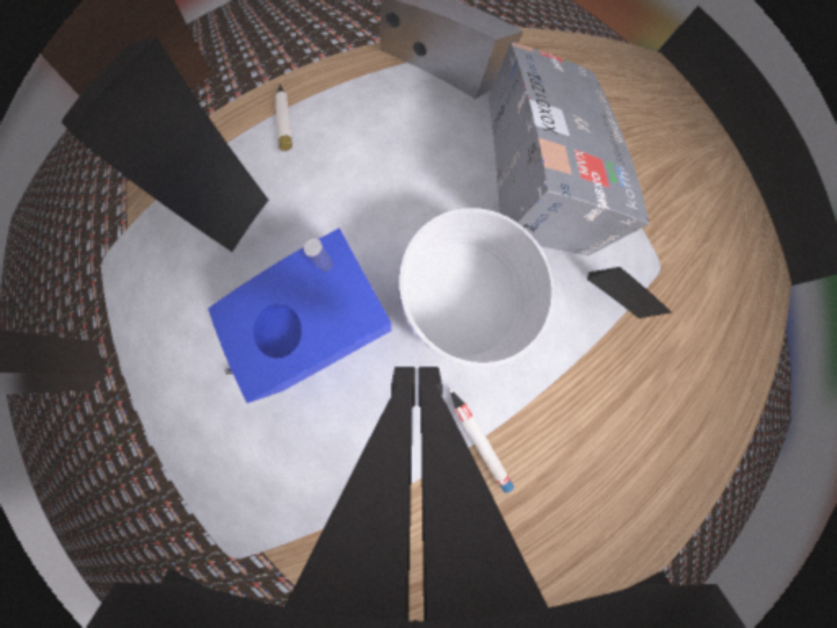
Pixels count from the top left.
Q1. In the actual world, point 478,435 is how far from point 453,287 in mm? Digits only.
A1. 136

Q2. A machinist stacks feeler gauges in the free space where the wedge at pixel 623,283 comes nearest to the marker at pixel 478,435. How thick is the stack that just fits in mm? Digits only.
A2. 188

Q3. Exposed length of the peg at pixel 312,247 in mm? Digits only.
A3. 32

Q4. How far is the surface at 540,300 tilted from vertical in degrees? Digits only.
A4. 3

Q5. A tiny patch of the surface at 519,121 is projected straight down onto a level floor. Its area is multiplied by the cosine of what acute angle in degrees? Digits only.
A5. 90

